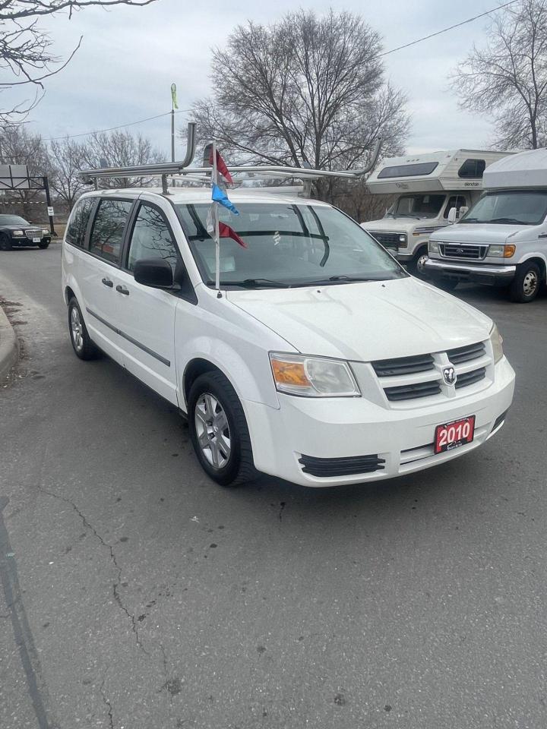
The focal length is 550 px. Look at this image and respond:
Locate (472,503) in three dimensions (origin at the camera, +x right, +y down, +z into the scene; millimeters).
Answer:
(1189, 830, 3295)

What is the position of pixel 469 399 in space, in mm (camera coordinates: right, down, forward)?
(1109, 199, 3107)

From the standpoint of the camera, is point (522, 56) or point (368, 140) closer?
point (522, 56)

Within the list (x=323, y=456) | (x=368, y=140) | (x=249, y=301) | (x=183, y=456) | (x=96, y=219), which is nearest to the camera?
(x=323, y=456)

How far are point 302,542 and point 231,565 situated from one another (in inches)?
16.3

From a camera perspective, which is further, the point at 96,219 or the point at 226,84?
the point at 226,84

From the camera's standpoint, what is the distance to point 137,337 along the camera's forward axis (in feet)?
14.3

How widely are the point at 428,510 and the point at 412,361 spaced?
921 mm

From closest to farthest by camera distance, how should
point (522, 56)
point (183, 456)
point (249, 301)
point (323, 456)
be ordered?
point (323, 456) < point (249, 301) < point (183, 456) < point (522, 56)

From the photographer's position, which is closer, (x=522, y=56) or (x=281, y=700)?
(x=281, y=700)

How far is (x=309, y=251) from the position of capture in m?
4.17

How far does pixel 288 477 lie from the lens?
116 inches

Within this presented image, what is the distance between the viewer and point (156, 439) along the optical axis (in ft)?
13.9

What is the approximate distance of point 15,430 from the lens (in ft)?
14.5

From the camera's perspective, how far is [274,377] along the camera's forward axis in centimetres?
288

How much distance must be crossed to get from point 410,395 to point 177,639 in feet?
5.38

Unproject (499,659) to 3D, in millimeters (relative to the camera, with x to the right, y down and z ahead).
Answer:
(902, 1178, 2197)

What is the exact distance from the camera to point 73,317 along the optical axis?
627 centimetres

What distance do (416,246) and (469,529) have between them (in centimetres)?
1031

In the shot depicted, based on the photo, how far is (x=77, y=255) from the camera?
5820 mm

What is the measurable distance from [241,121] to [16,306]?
1019 inches

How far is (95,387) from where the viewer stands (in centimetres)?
538

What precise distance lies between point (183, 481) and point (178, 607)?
3.84ft
